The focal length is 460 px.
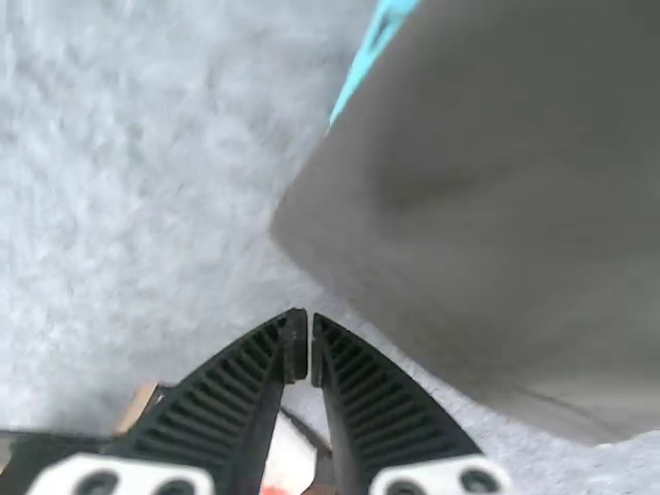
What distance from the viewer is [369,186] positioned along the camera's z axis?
5.57 inches

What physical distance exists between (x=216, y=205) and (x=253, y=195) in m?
0.018

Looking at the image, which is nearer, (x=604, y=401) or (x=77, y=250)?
(x=604, y=401)

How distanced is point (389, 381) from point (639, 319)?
8.6 cm

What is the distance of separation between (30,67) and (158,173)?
0.194 ft

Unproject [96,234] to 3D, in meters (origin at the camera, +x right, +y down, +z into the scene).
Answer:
(-0.111, -0.006, 0.212)

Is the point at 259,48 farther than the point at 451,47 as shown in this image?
Yes

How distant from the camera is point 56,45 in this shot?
0.171m

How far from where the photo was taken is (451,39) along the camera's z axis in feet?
0.379

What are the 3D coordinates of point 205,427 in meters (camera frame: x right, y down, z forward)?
(-0.025, 0.033, 0.087)

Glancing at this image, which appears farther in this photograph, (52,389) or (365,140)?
(52,389)

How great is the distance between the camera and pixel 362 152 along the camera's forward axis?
137 millimetres

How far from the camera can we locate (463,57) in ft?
0.384

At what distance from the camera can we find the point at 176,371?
0.835ft

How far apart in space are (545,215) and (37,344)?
25.9 cm

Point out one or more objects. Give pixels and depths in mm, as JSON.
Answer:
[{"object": "folded dark grey shirt", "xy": [496, 205], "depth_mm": 137}]

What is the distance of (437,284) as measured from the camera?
0.150m

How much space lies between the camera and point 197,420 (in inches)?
3.49
